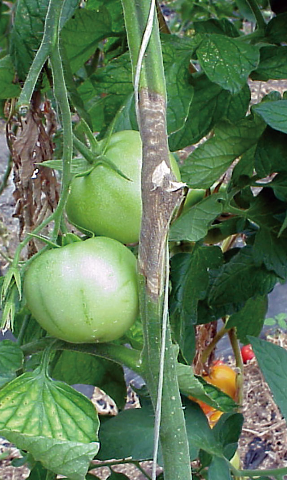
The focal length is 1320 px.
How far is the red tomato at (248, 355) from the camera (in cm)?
246.1
